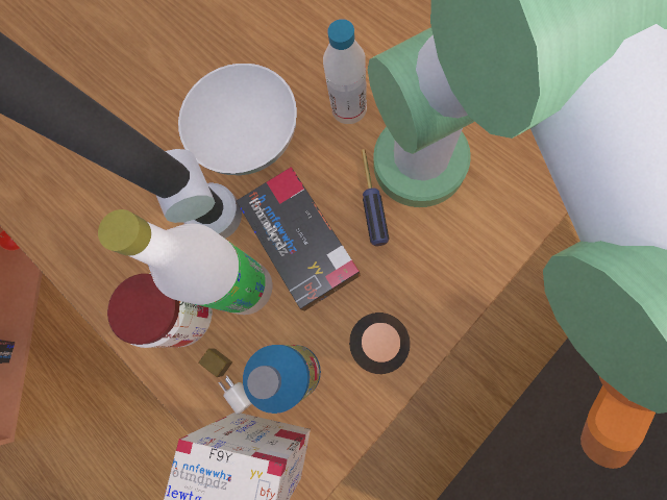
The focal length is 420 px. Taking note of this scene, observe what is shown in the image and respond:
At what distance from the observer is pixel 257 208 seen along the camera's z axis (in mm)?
573

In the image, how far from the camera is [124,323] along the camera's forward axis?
47.9cm

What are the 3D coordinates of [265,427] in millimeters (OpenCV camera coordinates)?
(-80, 209, 500)

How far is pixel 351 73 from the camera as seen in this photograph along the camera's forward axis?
0.52m

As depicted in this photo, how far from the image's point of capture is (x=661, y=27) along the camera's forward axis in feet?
0.65

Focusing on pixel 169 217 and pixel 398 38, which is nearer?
pixel 169 217

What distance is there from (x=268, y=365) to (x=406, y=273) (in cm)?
23.6

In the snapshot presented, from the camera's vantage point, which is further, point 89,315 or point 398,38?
point 398,38

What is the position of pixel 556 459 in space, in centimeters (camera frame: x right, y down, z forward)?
(43.7, 41.2, 83.4)

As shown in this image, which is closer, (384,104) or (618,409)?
(618,409)

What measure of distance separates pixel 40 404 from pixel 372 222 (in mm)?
1376

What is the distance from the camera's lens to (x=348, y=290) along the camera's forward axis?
57.4 cm

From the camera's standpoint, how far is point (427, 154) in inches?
19.14

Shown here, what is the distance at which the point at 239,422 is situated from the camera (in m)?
0.50

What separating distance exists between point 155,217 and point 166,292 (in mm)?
268

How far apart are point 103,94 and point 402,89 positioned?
542 millimetres

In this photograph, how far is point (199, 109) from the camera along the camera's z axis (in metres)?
0.62
